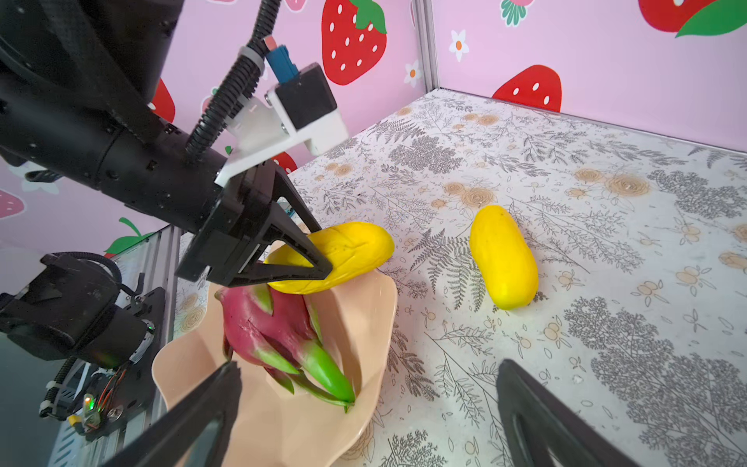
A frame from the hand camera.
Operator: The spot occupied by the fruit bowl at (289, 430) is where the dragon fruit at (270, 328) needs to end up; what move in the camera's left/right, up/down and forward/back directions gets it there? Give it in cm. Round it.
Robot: right 2cm / down 8cm / back 0cm
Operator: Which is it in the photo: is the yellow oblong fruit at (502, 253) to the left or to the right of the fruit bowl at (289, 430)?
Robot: right
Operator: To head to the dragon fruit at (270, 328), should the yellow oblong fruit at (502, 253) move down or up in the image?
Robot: down
